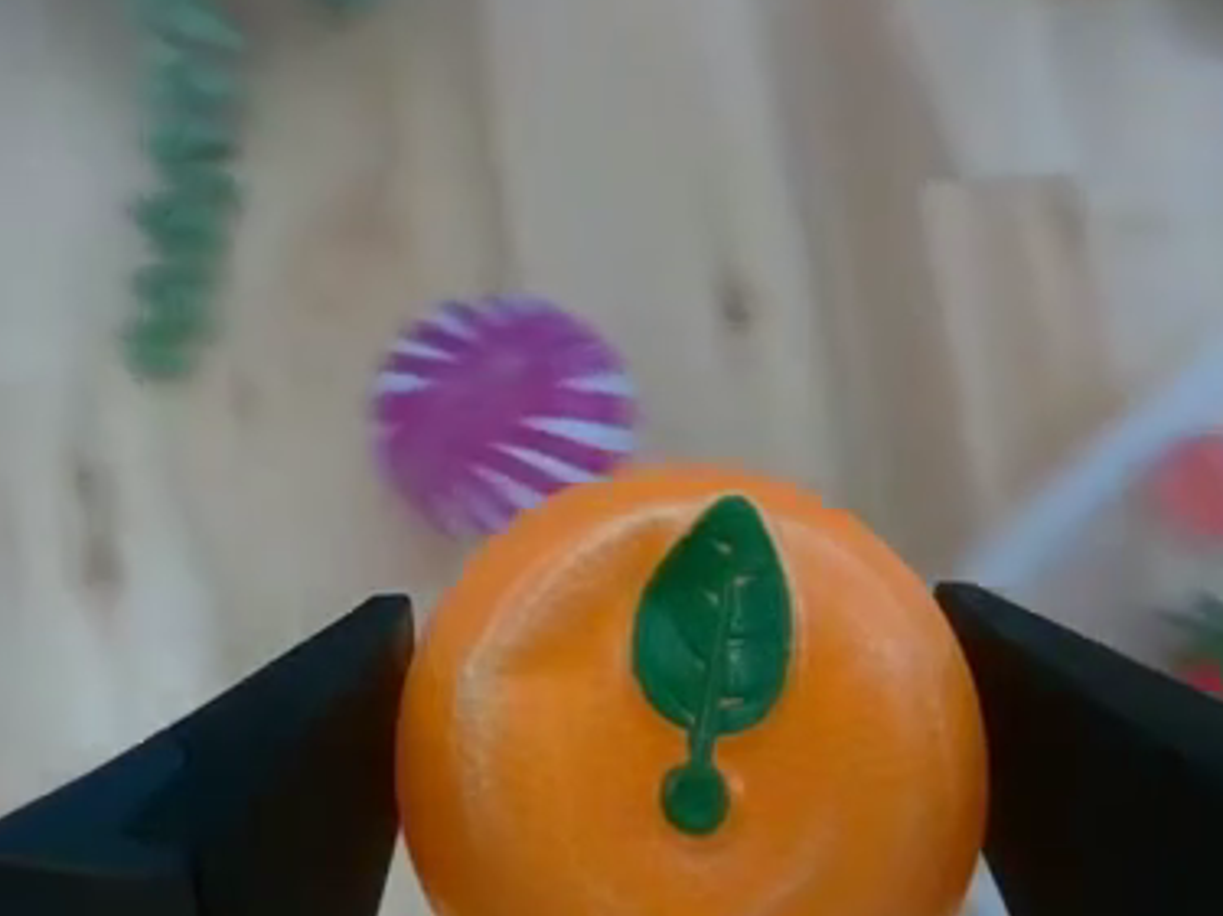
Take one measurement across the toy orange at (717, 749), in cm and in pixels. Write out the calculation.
Physical size ≈ 4.6 cm
Edge pixels: (399, 749), (983, 749)
Size in the image = 983 − 399 = 584 px
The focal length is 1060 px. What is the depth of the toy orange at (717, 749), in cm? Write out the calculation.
Distance = focal length × physical size / size in the image = 1060 × 4.6 / 584 = 8.3 cm
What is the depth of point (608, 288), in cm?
25.9
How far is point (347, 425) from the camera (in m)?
0.245
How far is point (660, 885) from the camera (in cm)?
7.7
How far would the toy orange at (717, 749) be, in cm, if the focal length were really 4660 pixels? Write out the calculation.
Distance = focal length × physical size / size in the image = 4660 × 4.6 / 584 = 36.7 cm
